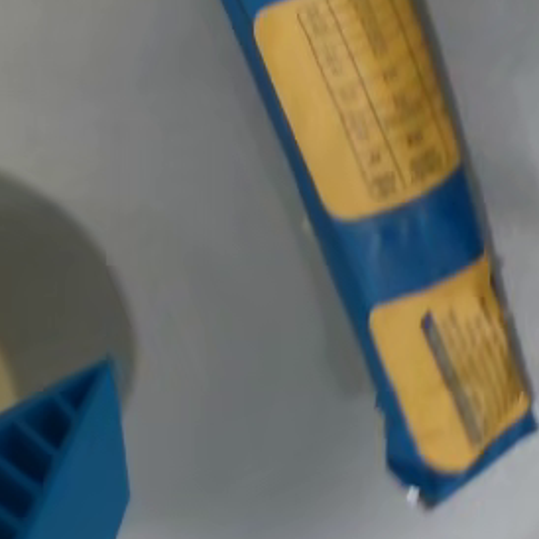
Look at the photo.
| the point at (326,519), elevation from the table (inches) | 0.0 |
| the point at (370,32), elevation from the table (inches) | 1.2 |
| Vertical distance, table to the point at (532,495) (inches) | 0.0 |
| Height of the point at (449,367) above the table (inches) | 1.1 |
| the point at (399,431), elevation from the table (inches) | 1.0 |
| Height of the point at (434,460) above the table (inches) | 1.1 |
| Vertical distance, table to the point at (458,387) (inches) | 1.1 |
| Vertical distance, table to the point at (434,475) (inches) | 1.1 |
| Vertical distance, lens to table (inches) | 11.2 |
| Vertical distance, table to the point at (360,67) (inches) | 1.2 |
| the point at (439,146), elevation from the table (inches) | 1.0 |
